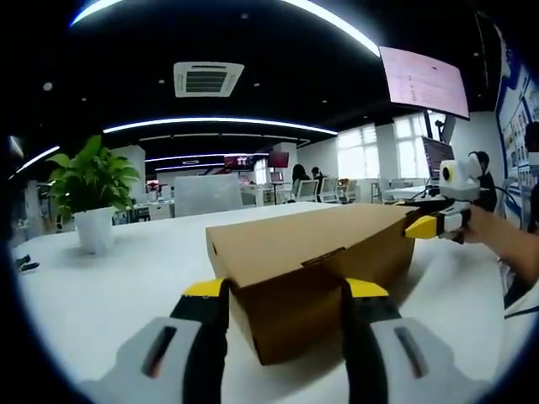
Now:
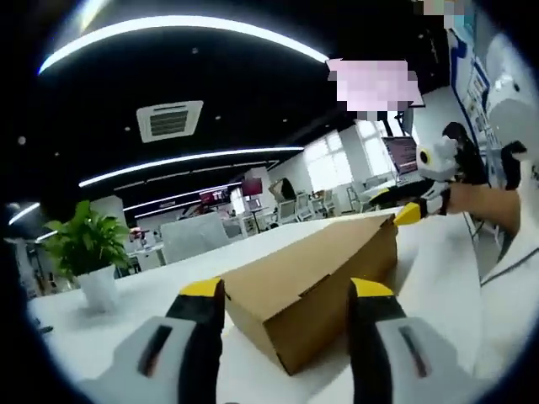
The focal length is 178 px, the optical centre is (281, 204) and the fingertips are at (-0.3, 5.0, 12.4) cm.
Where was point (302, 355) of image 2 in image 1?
[282, 345]
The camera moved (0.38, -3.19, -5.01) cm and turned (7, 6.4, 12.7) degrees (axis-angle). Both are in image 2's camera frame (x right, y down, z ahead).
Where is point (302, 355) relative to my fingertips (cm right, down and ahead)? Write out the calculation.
Match in image 1: (282, 345)
Lens distortion: too large to triangulate
Estimated depth ≈ 13.4 cm
Right of the camera ≈ 2.2 cm
Down from the camera ≈ 15.7 cm
Offset = (right, down, depth) - fingertips = (2.2, 15.7, 13.4) - (-0.3, 5.0, 12.4) = (2.5, 10.7, 1.0) cm
Is that point where the fingertips would close? no
